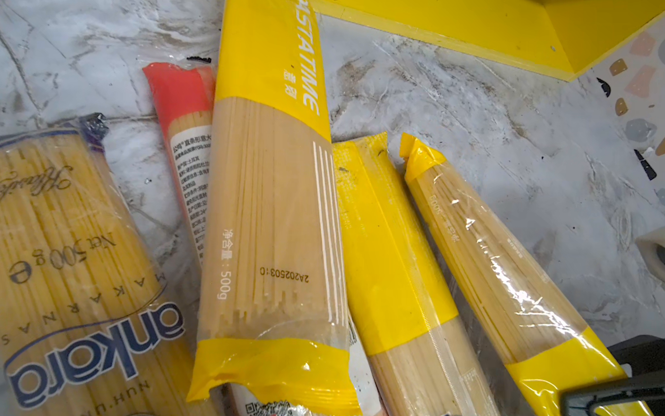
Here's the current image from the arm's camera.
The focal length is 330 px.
Would you say the spot at (292, 347) is behind the spot at (372, 148), depth-wise, from the camera's view? Answer yes or no.
No
In this picture, how far from the camera is the spot at (256, 281) in cm? A rough figure will do. Digits only.
14
Need the camera-distance difference: the spot at (547, 319) minus the spot at (102, 109). Report lengths in cm. A rough figure will do. Digits only.
4
How much distance separates the camera from the spot at (549, 363) in cm? A rough figure will do. Digits only.
23
camera to the spot at (78, 398) distance pls
Report lengths in cm. A rough figure will do. Digits only.
11
